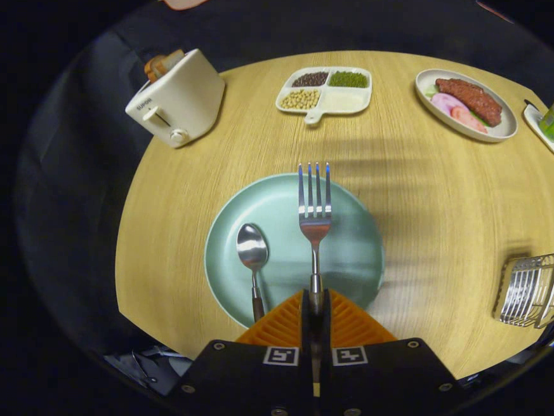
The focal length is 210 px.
closest to lens, the steel spoon @ 252,251 or the cream toaster @ 177,98 - The steel spoon.
the round wooden table @ 445,194 depth - 7.8 inches.
the pale green plate @ 349,225 depth beyond the steel fork @ 315,224 - 2.6 inches.
pixel 450,242 distance from viewpoint - 7.1 inches.
pixel 145,269 to pixel 242,283 depth separation - 3.8 inches.
sensor-to-pixel 372,125 distance - 10.7 inches.
pixel 461,225 distance to camera - 7.1 inches.
